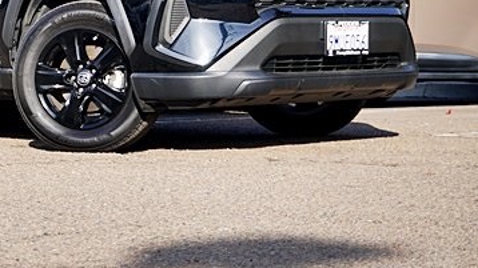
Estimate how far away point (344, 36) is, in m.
6.751
